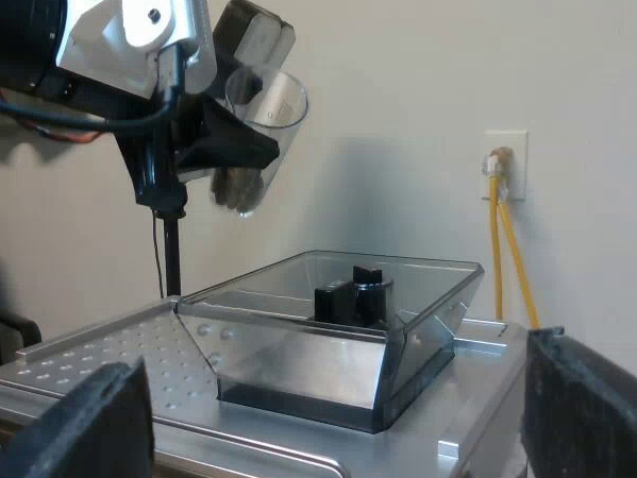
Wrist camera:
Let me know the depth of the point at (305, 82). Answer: about 134 centimeters
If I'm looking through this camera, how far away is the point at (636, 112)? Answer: about 105 centimeters
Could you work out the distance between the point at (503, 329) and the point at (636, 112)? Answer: about 75 centimeters
